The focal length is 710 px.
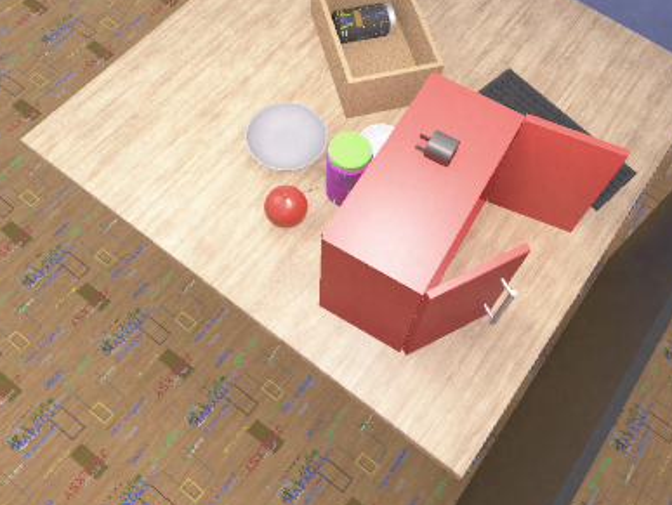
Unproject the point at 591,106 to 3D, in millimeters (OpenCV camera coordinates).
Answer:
(560, -319, 1511)

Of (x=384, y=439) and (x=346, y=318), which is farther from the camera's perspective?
(x=384, y=439)

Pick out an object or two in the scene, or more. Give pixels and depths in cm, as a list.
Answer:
- bowl [285, 136]: 144.7 cm
- charger [440, 148]: 106.8 cm
- jar [363, 21]: 149.9 cm

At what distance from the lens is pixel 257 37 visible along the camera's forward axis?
5.109ft

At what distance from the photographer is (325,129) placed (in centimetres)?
142.1

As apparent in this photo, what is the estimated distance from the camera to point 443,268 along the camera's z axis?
1328 millimetres

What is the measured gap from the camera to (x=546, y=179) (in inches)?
49.59

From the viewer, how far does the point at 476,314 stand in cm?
126.0

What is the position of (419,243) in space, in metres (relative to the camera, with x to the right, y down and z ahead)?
(0.124, -0.013, 1.042)

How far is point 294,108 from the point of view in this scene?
1450mm

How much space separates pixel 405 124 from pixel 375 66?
451mm

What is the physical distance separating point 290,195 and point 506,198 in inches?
16.53

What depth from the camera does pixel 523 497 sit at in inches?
47.69

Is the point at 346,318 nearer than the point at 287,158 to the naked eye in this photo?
Yes

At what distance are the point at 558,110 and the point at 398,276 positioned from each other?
2.288 ft

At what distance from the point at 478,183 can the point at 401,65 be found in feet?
1.80

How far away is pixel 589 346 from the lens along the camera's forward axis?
5.142 feet
